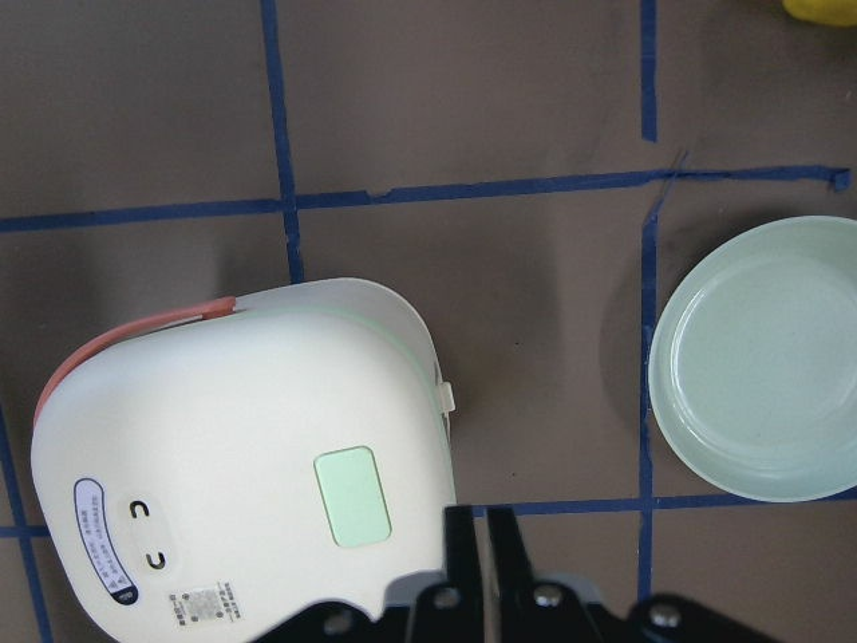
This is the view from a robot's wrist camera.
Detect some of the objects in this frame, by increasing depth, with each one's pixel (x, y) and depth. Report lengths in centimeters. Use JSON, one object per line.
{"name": "white rice cooker", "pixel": [225, 469], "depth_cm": 26.6}
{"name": "light green plate", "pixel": [753, 362], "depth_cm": 42.6}

